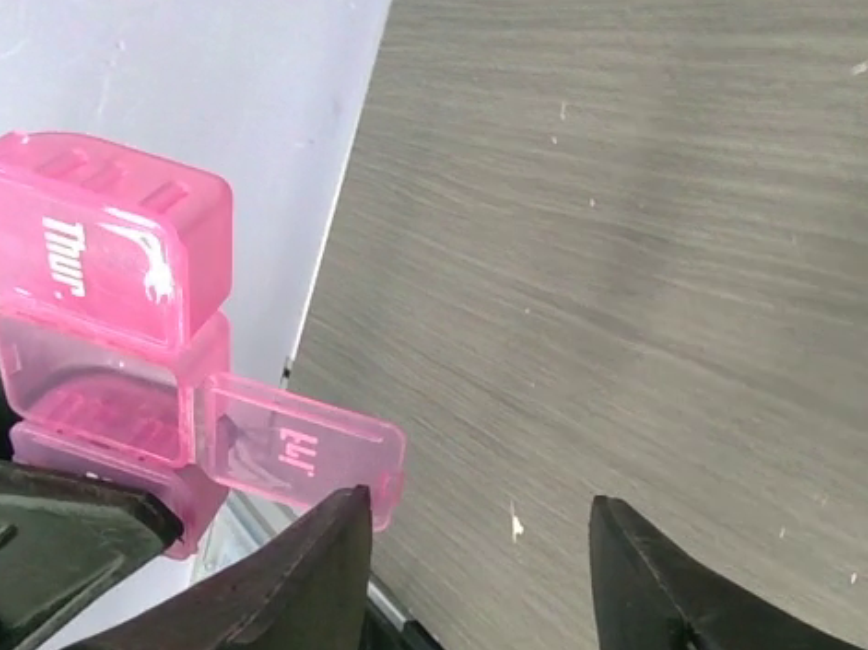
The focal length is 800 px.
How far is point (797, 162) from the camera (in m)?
0.35
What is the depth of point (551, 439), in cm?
45.1
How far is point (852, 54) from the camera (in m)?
0.34
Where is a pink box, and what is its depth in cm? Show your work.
Location: (96, 232)
Endpoints: (59, 325), (116, 144)
Size in pixels = √((116 - 59)² + (325 - 144)²) = 190 px
True size ≈ 3.3 cm
Depth = focal length · true size / size in pixels = 800 · 3.3 / 190 = 13.9 cm
